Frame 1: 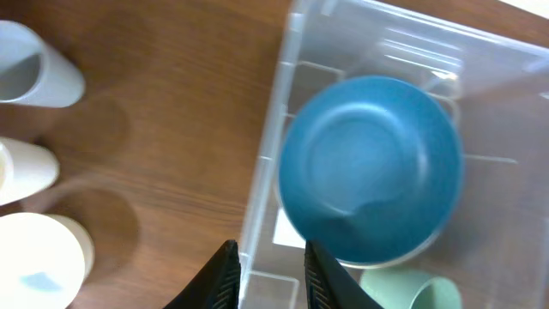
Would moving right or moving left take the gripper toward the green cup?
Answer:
right
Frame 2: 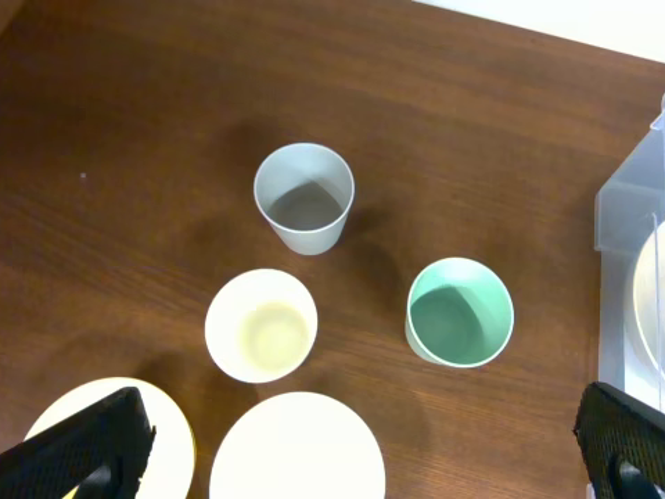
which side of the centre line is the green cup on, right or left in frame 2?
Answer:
right
